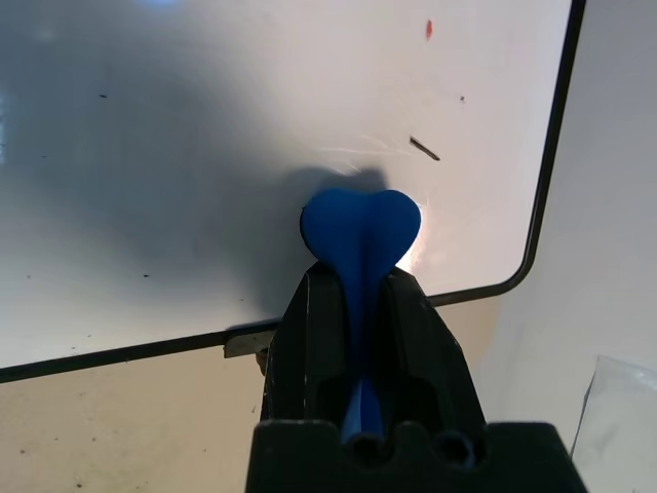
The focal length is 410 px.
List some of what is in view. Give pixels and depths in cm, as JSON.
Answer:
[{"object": "eraser", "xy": [360, 231], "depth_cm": 11.7}]

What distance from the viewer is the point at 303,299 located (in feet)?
0.33

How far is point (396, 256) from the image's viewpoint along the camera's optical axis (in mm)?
115

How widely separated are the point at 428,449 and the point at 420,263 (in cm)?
10.1

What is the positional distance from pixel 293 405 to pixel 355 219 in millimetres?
59

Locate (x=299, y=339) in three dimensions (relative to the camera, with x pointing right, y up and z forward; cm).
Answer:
(-0.5, -2.0, 8.9)

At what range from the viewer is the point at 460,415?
0.07 meters

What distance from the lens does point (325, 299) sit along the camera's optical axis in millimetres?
100

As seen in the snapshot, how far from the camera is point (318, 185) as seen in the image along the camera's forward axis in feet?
0.43

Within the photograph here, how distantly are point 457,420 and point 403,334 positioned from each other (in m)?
0.02

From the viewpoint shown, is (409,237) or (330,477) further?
(409,237)

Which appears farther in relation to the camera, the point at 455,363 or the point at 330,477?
the point at 455,363

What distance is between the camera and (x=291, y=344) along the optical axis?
88 millimetres

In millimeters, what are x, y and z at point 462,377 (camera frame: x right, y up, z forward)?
(28, -26, 81)

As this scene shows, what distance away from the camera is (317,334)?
89 millimetres

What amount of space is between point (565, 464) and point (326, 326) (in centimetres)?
5.0

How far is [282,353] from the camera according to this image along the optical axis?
0.281 feet
